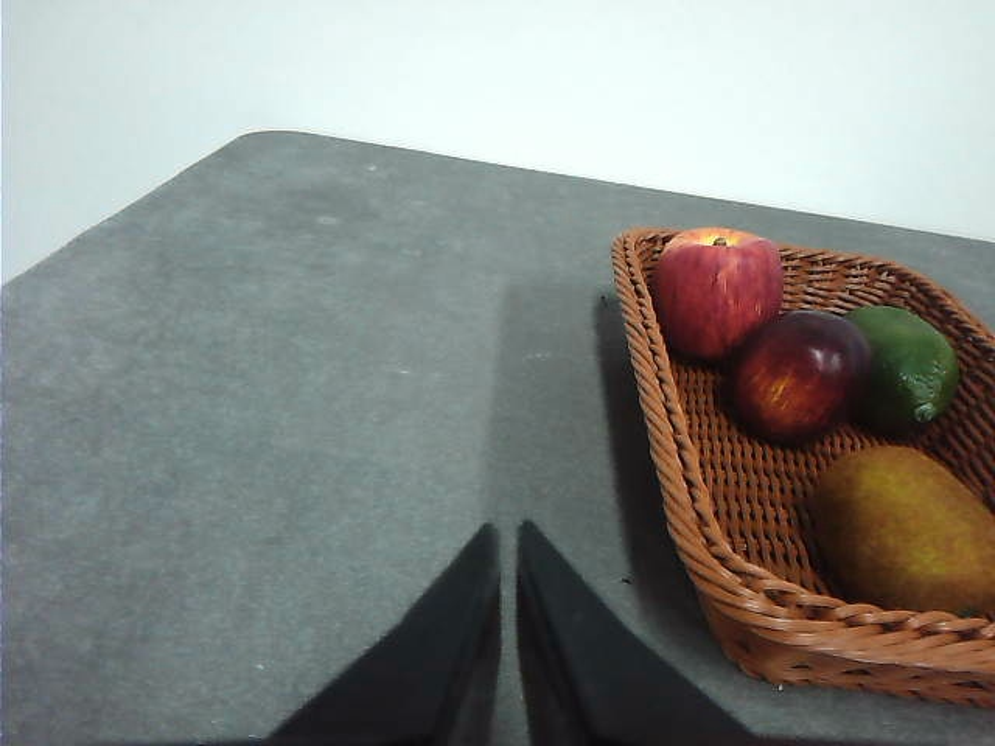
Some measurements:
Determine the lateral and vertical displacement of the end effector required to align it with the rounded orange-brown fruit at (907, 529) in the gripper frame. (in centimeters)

right 14.2, down 7.1

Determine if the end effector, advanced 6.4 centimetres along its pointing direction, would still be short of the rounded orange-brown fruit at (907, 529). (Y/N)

Y.

